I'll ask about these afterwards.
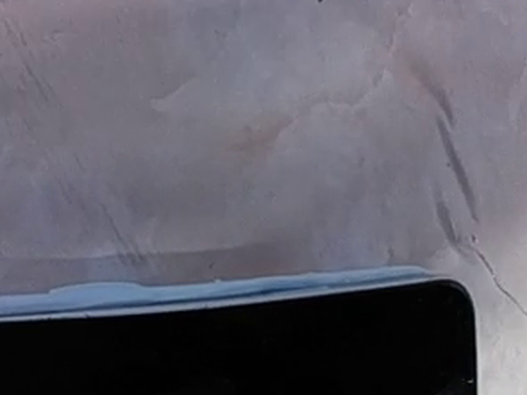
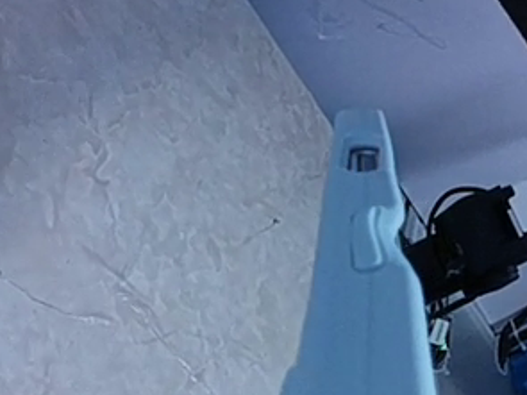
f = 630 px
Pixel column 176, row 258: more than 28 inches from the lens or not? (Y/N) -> N
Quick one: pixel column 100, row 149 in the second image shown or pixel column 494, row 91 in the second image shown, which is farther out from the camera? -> Pixel column 494, row 91 in the second image shown
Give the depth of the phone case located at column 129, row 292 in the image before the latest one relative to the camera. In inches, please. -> 5 inches
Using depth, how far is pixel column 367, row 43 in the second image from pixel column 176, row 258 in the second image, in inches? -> 18 inches
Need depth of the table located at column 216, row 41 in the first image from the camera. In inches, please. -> 6 inches
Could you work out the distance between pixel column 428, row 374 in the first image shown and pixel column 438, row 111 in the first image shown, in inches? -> 3 inches
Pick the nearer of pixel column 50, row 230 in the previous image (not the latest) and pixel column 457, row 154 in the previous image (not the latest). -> Pixel column 50, row 230 in the previous image (not the latest)
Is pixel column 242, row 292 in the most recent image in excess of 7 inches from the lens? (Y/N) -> Y
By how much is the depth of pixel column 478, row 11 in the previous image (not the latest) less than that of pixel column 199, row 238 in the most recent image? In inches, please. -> 9 inches
